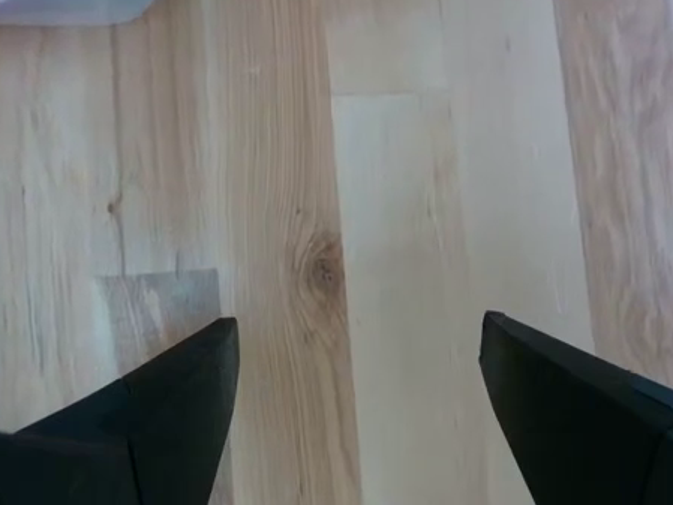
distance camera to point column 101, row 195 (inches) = 7
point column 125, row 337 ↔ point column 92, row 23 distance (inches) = 4
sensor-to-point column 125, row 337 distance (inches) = 6
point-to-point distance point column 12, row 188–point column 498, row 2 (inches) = 7
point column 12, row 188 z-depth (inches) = 6
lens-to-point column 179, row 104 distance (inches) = 7
